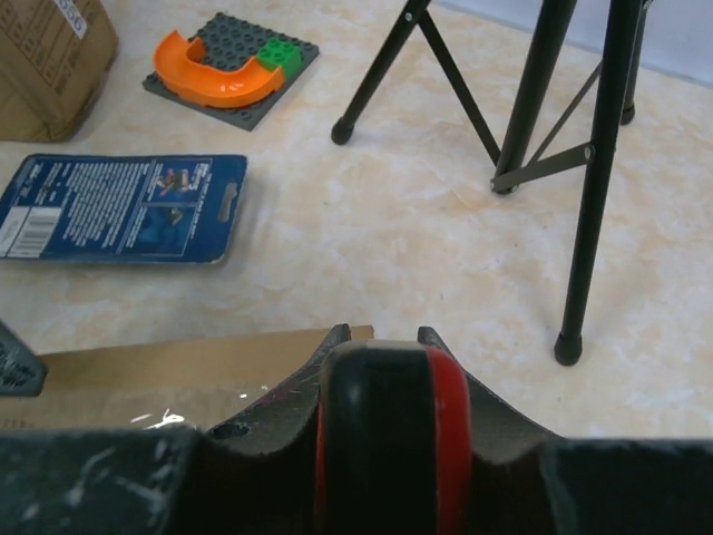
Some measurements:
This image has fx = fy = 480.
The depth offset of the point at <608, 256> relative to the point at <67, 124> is -8cm.
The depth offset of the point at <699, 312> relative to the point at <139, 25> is -21cm.
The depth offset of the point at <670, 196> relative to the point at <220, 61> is -10cm.
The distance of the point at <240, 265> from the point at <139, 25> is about 35cm.
